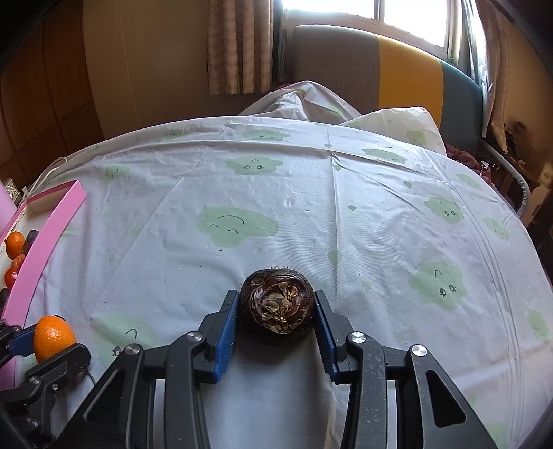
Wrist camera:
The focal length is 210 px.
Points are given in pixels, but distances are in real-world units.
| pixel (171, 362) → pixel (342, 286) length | 10.8 cm |
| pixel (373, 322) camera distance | 11.3 cm |
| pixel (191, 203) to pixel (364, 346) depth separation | 11.7 cm |
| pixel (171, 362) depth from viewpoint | 6.0 cm |
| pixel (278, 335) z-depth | 9.6 cm |
